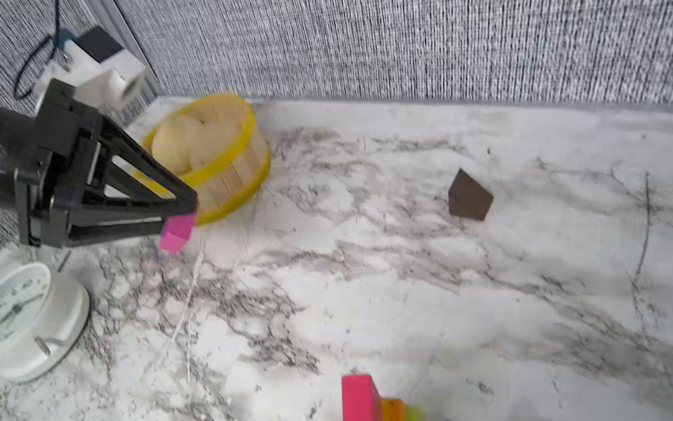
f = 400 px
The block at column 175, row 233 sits 25.6 cm from the camera.
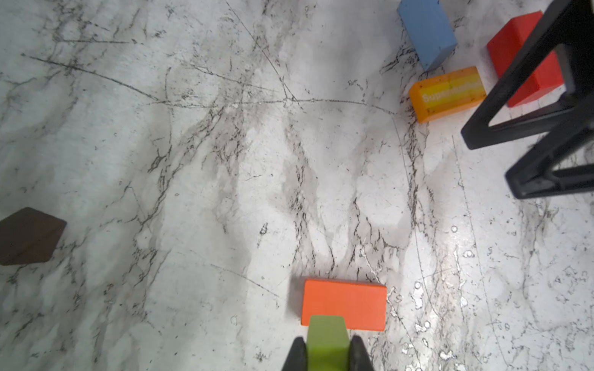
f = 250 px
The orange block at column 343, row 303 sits 16.9 cm from the camera.
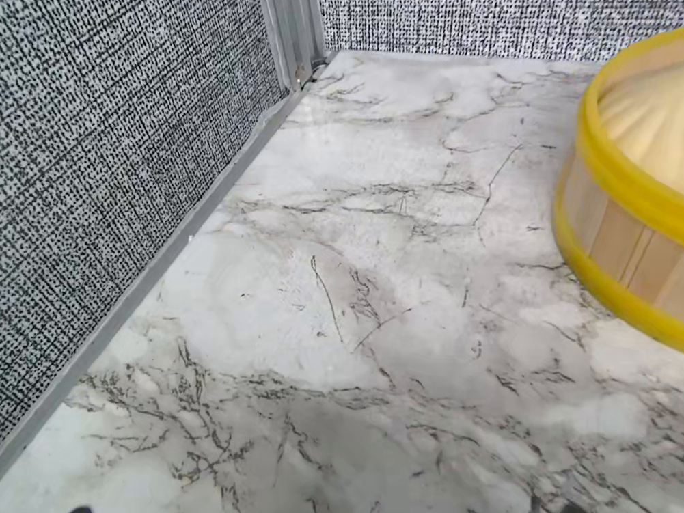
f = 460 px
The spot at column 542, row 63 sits 38.3 cm from the camera.
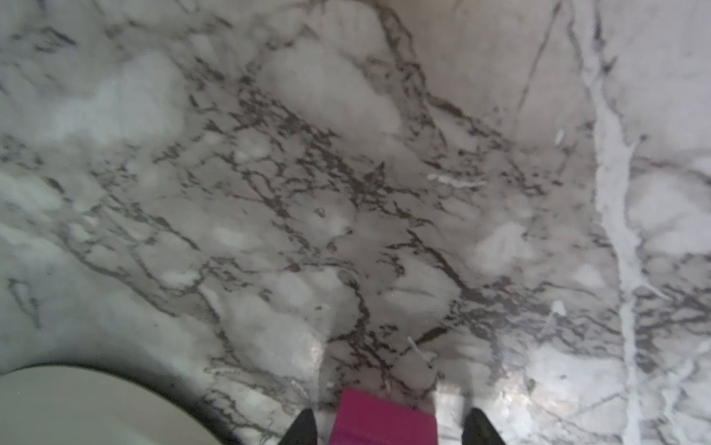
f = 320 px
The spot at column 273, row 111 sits 8.4 cm from the camera.
